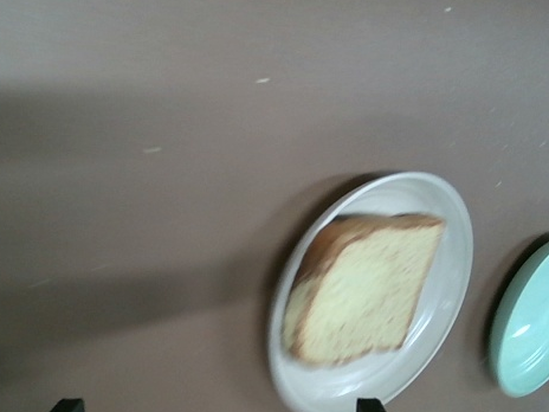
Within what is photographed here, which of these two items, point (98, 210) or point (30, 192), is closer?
point (30, 192)

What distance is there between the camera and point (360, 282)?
0.333 m

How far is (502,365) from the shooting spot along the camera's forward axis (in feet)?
1.685

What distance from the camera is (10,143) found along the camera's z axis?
0.678ft

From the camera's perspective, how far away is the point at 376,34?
0.312 m

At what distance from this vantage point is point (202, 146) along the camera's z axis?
262mm

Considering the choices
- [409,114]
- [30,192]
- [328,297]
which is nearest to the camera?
[30,192]

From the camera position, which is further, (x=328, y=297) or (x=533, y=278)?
(x=533, y=278)

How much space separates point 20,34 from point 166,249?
0.129 metres

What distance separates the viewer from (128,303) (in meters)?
0.259

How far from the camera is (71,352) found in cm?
24.6

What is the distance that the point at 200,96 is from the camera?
25.4 cm

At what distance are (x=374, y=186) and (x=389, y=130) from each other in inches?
2.03

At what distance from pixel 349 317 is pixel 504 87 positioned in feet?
0.789

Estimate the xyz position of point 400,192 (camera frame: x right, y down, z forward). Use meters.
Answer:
(0.095, -0.010, 0.352)

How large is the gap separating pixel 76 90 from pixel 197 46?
0.067 m

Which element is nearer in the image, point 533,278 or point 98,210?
point 98,210

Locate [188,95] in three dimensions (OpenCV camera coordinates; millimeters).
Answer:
(-47, -60, 250)

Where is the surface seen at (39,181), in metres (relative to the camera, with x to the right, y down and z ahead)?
(-0.114, -0.012, 0.217)

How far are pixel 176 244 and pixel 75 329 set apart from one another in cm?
7.4

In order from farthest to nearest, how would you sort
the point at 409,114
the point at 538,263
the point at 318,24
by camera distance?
1. the point at 538,263
2. the point at 409,114
3. the point at 318,24

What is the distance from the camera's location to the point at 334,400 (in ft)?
1.193

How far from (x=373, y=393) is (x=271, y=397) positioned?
0.096 metres
